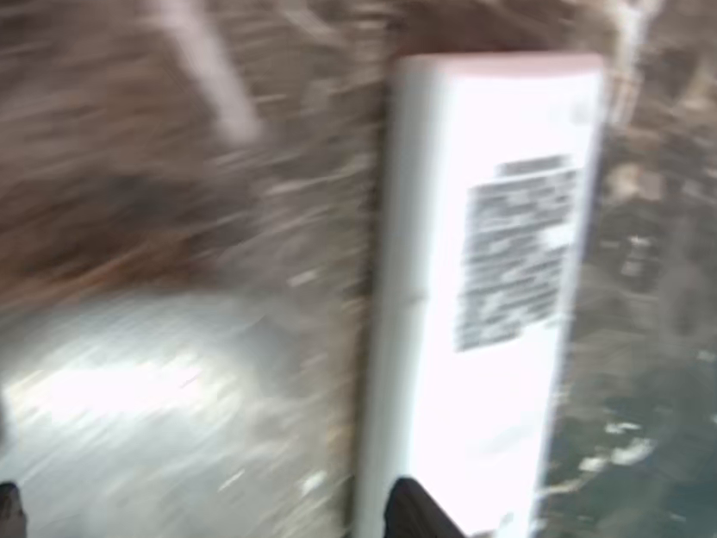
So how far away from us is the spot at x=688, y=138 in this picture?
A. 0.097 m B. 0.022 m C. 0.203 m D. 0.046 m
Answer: C.
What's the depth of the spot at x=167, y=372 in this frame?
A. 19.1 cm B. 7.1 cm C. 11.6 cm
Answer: C.
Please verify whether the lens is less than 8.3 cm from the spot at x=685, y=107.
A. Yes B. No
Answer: B.
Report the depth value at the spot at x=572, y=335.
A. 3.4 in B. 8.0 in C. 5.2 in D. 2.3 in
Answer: B.
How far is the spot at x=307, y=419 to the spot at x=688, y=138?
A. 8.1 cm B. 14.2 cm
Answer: B.
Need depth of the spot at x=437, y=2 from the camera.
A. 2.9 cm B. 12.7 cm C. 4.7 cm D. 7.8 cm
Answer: B.
